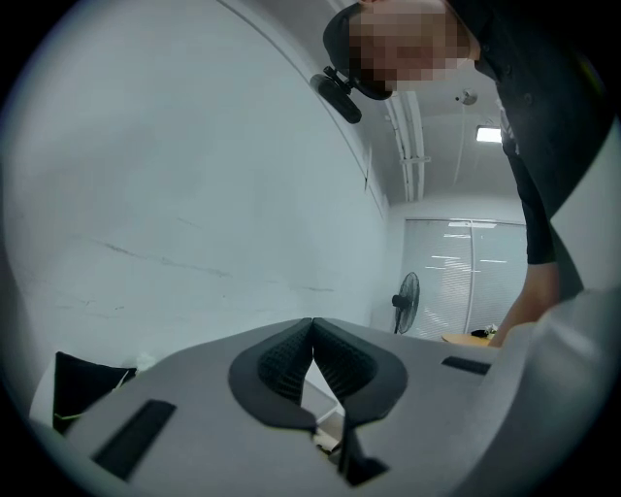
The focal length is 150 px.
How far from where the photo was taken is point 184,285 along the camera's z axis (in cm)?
31.0

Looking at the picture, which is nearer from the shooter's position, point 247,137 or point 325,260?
point 247,137

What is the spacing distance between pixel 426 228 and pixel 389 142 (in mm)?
1538

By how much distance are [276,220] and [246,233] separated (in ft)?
0.424

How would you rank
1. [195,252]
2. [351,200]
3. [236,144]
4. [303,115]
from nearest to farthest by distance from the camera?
[195,252] → [236,144] → [303,115] → [351,200]

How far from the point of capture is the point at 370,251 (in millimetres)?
1539

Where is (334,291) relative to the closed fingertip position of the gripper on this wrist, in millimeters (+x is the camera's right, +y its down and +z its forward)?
(145, 238, 826)

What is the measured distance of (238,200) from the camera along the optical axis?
1.372 ft

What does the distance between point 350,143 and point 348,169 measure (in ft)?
0.813

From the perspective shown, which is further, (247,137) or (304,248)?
(304,248)

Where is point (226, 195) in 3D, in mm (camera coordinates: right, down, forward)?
(-251, -155, 387)

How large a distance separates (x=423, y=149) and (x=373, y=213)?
103.2 centimetres

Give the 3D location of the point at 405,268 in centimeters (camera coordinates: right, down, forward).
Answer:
(159.4, 35.3, 222.6)

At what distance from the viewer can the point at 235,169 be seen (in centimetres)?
39.6

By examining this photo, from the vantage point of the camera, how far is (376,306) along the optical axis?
87.50 inches

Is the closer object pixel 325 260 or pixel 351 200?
pixel 325 260

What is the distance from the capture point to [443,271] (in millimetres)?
1919

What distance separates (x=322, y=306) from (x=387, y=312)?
1.931 meters

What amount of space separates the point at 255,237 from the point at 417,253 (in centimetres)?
261.5

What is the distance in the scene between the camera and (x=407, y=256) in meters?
2.243

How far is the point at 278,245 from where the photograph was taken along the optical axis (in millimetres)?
558

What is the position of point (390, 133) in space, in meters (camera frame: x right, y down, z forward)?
(1.077, -1.552, 1.543)

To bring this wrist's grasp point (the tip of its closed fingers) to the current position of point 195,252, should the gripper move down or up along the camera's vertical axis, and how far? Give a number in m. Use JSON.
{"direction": "up", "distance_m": 0.039}

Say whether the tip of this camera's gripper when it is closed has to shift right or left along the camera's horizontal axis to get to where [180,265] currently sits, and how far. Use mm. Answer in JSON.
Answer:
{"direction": "left", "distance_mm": 343}

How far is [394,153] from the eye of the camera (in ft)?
5.980

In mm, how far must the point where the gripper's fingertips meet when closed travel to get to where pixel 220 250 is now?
390

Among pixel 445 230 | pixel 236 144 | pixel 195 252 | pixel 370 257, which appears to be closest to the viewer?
pixel 195 252
